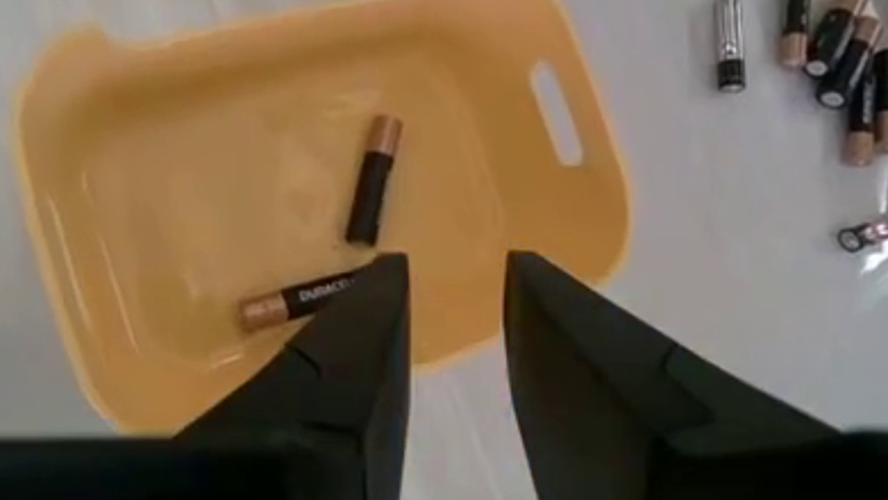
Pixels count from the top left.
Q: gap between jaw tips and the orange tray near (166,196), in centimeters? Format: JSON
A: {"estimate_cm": 13.9}
